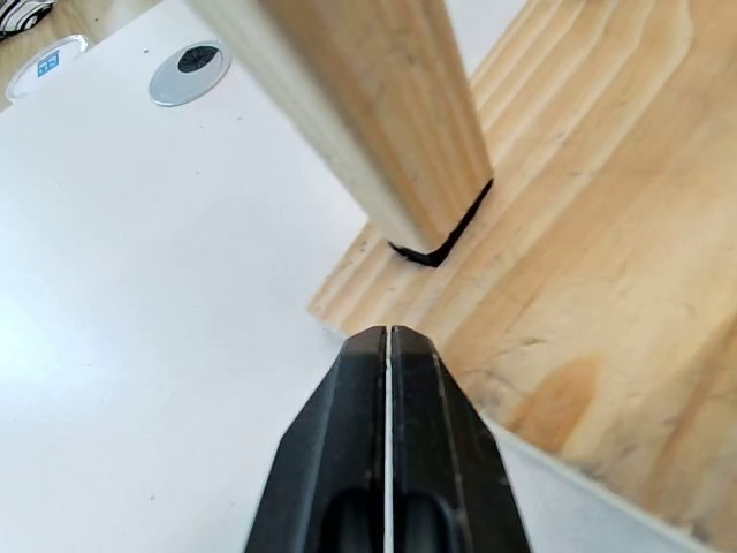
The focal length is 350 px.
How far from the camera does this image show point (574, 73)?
134mm

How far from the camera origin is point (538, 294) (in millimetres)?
106

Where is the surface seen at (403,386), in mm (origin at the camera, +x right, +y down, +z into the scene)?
(5, 16, 67)

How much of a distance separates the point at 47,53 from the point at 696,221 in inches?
21.46

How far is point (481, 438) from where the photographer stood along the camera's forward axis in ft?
0.199

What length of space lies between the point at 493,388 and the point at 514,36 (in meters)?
0.154

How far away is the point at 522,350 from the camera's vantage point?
0.337 ft

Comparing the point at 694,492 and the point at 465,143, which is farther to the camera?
the point at 465,143

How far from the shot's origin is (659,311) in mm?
96

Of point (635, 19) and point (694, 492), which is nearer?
point (694, 492)

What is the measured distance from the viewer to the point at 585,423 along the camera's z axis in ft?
0.302

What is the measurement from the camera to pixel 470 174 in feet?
0.384

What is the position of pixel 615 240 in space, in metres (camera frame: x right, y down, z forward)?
(0.072, -0.019, 0.107)

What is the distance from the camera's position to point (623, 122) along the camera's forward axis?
120 mm

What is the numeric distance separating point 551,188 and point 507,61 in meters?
0.070

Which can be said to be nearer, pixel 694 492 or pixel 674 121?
pixel 694 492

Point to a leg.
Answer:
[369,104]

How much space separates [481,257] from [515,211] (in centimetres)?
2.1
